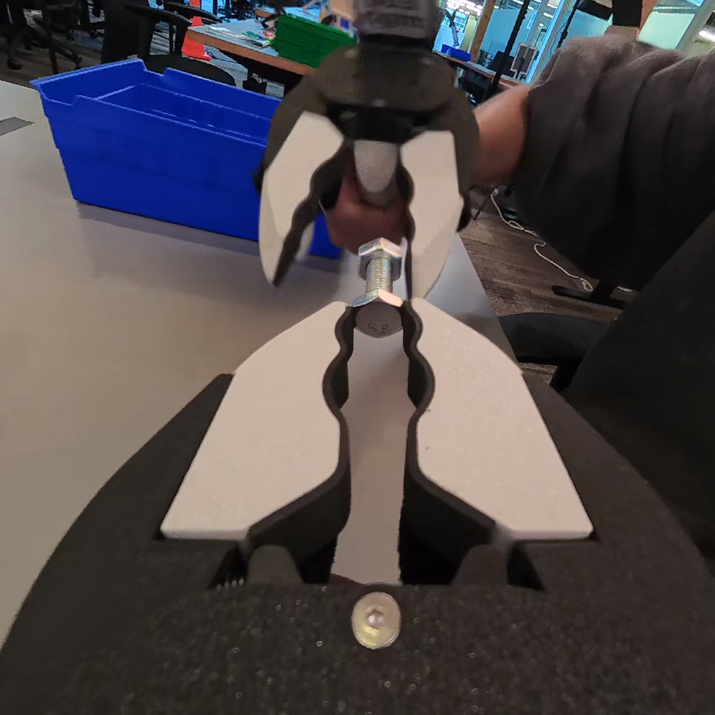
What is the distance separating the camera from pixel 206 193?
1.326ft

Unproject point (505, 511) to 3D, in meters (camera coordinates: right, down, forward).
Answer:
(0.024, 0.024, 0.065)

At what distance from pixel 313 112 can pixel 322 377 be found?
0.17 m

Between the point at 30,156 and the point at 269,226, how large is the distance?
45.7cm

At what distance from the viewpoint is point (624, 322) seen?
0.36 metres

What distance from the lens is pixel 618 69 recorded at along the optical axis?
309 millimetres

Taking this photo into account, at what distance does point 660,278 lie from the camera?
1.066 feet

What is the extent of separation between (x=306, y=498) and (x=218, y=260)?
37.5 cm

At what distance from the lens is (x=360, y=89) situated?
203mm

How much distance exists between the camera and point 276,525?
6.6 centimetres

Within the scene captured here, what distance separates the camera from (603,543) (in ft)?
0.20

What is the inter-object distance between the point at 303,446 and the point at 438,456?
0.081ft

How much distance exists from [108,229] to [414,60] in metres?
0.33

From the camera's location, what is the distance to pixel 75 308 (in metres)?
0.31

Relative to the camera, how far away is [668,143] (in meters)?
0.30

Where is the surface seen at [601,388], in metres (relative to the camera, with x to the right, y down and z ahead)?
(0.228, 0.027, 0.367)

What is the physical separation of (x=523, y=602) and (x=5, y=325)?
0.35 meters

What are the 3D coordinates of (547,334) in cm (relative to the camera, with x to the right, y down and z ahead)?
(23.6, -3.0, 48.9)
